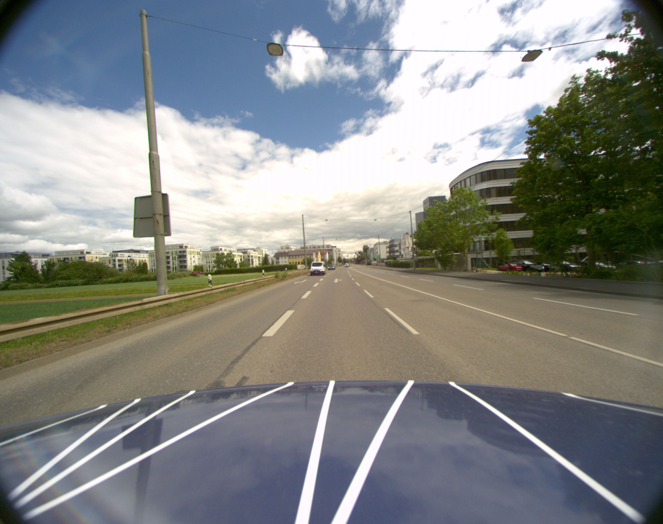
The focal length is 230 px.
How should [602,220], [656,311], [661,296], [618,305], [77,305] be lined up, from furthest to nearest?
[77,305]
[602,220]
[661,296]
[618,305]
[656,311]

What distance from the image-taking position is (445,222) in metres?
28.7

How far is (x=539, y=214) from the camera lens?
16.6 metres

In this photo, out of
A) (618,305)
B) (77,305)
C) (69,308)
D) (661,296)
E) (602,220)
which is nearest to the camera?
(618,305)

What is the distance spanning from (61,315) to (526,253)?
65923 millimetres

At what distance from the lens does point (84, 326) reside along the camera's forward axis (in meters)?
5.36

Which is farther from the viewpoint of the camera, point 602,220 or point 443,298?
point 602,220

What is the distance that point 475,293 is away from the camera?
11469mm

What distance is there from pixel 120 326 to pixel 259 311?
3880 millimetres

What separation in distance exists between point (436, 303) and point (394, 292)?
3920mm

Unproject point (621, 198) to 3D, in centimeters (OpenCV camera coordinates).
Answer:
(1922, -437, 1548)

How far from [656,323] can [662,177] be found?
13.4 meters

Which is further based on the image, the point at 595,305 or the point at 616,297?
the point at 616,297

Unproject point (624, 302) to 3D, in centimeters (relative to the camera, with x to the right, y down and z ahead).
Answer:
(1037, 133, 828)

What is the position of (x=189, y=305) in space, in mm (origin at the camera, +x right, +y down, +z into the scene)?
(-5331, 1535, 8670)

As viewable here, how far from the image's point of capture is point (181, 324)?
7.09 metres

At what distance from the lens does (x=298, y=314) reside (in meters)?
8.07

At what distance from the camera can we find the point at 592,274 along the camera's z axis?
13.9m

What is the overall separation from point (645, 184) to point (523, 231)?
3827cm

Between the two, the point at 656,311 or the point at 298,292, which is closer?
the point at 656,311

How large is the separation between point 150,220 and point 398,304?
9739 mm

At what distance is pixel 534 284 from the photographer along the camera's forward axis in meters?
13.1

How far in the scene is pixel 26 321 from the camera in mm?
15165
